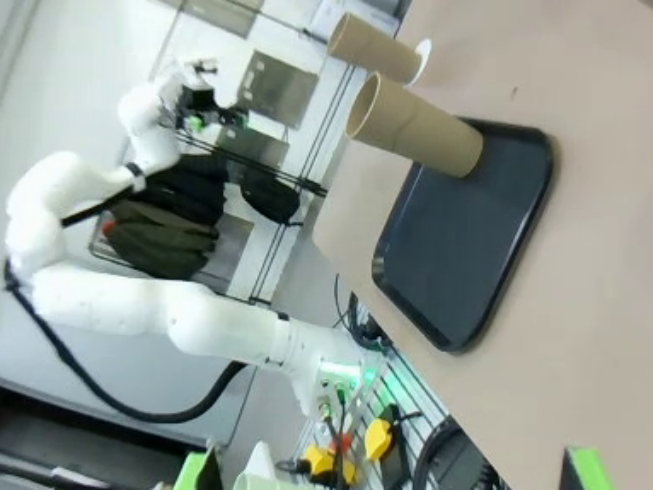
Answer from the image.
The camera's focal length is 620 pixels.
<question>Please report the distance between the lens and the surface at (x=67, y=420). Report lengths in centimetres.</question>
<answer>about 523.6 centimeters</answer>
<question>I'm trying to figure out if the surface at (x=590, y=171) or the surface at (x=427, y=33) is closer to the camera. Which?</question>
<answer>the surface at (x=590, y=171)</answer>
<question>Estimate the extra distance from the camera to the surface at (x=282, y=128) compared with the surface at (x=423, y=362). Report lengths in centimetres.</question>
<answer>about 382.8 centimeters</answer>
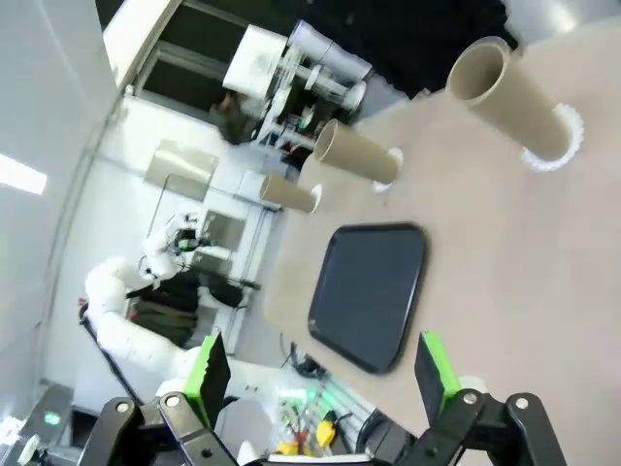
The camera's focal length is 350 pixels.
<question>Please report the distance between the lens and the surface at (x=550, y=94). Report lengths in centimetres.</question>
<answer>about 37.2 centimeters</answer>
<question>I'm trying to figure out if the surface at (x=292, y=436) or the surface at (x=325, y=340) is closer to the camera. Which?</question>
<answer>the surface at (x=325, y=340)</answer>
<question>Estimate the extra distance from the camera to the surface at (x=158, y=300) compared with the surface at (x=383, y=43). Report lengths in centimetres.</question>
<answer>about 308.1 centimeters</answer>
